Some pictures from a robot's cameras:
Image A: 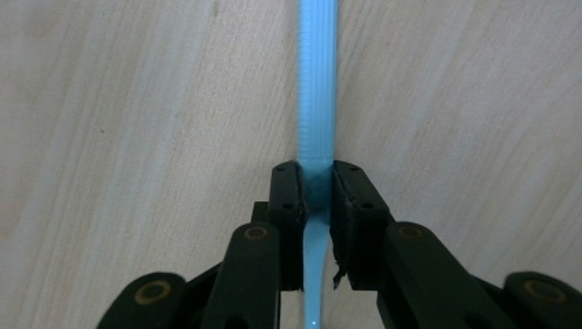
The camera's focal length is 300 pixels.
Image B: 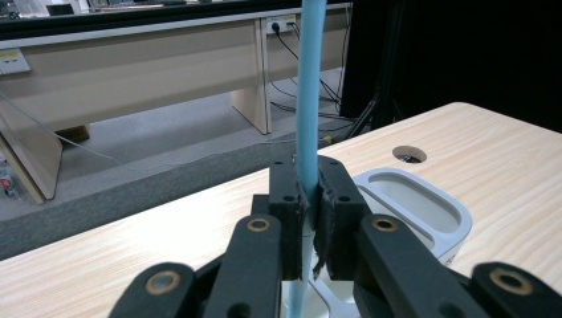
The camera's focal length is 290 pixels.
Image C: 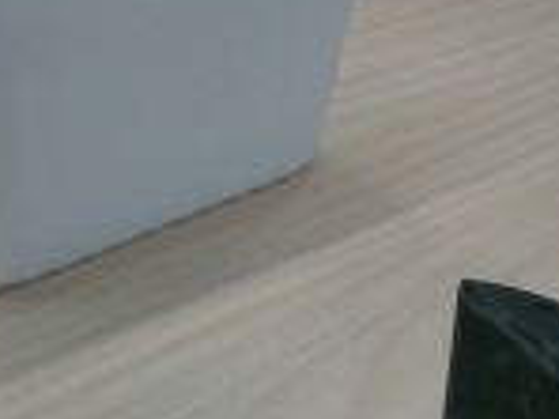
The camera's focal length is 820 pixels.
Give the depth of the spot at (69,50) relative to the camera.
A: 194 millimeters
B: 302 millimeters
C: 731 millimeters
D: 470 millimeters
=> A: 194 millimeters
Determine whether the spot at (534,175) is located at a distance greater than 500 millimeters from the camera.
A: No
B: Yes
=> A: No
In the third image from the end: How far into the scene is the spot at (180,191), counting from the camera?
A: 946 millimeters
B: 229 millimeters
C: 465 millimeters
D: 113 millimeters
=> D: 113 millimeters
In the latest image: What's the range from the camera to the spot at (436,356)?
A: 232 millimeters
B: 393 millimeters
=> A: 232 millimeters
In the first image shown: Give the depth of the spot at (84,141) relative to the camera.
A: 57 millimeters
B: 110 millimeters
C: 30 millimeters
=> B: 110 millimeters
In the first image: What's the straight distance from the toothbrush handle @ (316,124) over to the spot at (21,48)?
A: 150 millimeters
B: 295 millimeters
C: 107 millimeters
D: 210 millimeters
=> C: 107 millimeters
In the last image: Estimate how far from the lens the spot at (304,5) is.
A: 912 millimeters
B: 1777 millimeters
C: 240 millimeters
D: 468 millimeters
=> C: 240 millimeters
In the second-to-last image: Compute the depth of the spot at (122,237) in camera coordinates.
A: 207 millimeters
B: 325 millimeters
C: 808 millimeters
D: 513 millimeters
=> B: 325 millimeters
